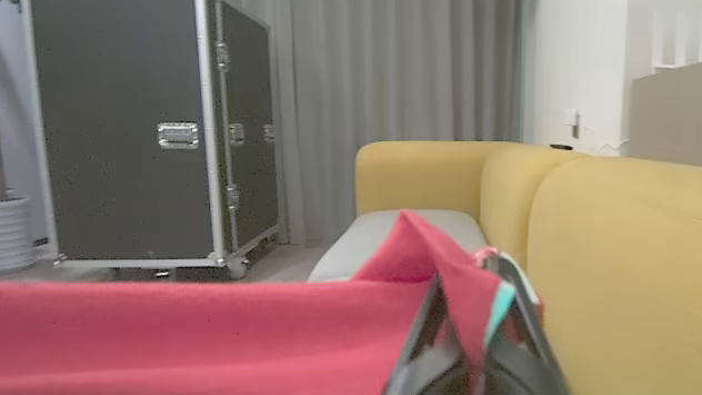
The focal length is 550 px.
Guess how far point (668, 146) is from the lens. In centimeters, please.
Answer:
121.1
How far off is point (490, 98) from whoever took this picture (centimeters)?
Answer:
336.1
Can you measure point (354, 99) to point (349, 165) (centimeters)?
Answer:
40.3
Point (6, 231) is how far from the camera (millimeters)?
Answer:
3017
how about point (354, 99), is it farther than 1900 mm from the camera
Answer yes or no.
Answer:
yes
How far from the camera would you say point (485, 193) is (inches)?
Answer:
86.7
